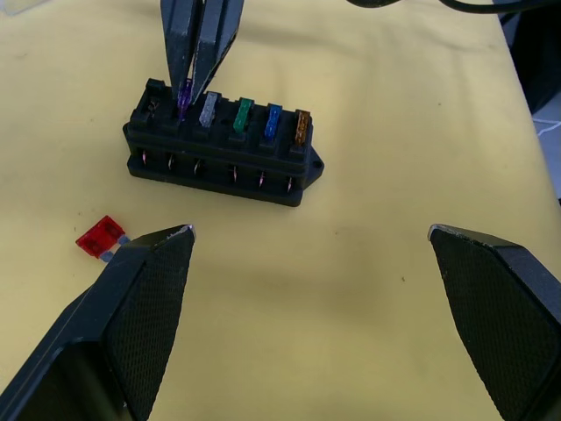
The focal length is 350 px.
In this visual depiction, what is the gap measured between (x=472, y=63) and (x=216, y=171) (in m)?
0.235

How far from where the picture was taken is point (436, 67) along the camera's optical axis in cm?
26.9

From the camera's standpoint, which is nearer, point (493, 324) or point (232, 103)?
point (493, 324)

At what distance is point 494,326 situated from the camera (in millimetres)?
73

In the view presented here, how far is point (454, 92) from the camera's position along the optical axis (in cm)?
25.6

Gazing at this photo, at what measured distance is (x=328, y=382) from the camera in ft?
0.465

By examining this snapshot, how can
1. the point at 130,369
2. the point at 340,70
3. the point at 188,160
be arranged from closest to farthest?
the point at 130,369, the point at 188,160, the point at 340,70

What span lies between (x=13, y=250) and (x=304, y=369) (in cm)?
14.5

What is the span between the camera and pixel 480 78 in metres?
0.269

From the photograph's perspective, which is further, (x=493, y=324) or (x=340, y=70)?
(x=340, y=70)

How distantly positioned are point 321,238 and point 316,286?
1.06 inches

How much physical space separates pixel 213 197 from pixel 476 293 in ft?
0.454

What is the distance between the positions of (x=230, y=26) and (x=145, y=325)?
0.139m

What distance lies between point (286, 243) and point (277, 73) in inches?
5.16

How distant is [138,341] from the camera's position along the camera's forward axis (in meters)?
0.065

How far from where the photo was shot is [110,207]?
0.177 m

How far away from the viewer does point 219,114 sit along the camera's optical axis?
0.585 ft

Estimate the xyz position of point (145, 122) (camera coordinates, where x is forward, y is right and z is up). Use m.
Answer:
(0.167, -0.066, 0.043)

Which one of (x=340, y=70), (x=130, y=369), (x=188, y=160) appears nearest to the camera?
(x=130, y=369)

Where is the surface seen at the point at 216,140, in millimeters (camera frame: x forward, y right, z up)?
(172, -31, 35)

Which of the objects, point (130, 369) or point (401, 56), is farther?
point (401, 56)

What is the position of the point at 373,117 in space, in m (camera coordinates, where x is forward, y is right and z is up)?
(0.231, 0.063, 0.062)

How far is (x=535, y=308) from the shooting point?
0.201 feet
